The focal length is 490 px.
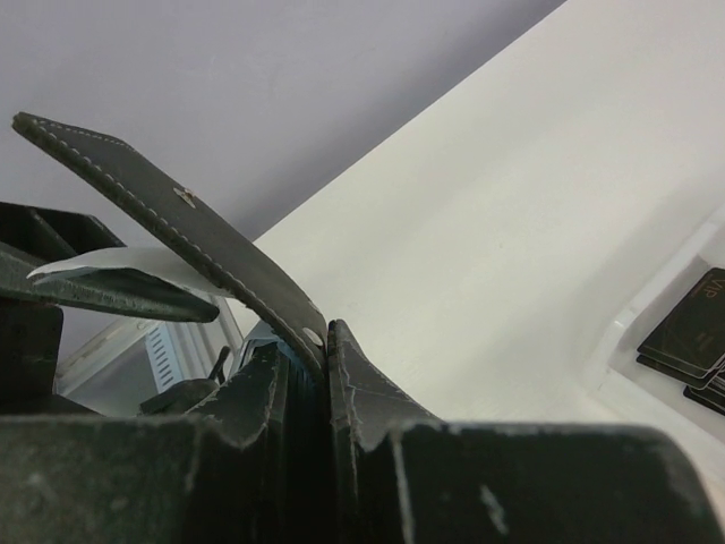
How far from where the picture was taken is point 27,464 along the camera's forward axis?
0.101 feet

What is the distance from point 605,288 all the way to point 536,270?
61 mm

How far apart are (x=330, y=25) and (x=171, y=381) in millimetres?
464

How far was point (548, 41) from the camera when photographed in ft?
2.06

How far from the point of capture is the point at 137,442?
0.03m

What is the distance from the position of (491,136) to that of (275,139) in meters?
0.26

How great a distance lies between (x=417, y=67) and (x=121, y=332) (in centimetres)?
54.5

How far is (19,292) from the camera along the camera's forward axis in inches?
5.11

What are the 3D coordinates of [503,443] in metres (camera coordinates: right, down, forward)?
(0.010, 0.012, 0.034)

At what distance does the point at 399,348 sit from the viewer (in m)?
0.50

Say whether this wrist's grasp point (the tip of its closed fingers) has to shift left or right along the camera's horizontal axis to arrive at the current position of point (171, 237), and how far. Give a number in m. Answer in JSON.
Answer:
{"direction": "left", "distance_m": 0.024}

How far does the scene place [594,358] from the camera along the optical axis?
38.9 centimetres

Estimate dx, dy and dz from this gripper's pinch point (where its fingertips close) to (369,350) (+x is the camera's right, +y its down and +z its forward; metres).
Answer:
(0.022, 0.065, 0.364)

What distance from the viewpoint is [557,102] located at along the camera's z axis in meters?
0.58

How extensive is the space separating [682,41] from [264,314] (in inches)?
24.99

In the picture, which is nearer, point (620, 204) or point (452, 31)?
point (620, 204)

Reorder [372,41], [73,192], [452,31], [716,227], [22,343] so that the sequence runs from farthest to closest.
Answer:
[452,31] > [372,41] > [73,192] > [716,227] > [22,343]

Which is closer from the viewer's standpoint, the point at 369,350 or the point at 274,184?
the point at 369,350

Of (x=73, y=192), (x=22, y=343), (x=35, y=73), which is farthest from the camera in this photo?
(x=73, y=192)

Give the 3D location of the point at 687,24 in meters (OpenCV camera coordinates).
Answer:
(0.350, -0.269, 0.565)

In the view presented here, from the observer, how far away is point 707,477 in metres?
0.35

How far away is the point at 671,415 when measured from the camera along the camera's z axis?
35.5 centimetres

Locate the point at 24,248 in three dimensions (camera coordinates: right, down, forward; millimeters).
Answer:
(-118, -8, 159)

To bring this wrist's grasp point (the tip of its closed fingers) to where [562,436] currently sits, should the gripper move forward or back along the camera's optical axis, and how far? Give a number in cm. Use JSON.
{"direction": "back", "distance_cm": 11.4}

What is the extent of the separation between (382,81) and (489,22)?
16.6cm

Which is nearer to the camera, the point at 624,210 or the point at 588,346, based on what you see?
the point at 588,346

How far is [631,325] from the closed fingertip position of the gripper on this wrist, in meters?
0.30
